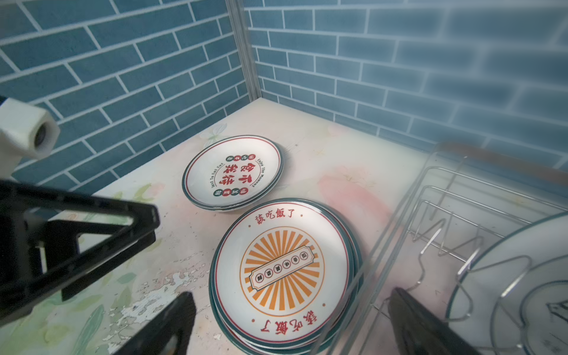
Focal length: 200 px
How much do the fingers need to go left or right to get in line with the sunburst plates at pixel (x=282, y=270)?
For the sunburst plates at pixel (x=282, y=270): 0.2 inches left.
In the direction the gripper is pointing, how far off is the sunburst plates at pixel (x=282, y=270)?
The sunburst plates at pixel (x=282, y=270): 5.2 inches.
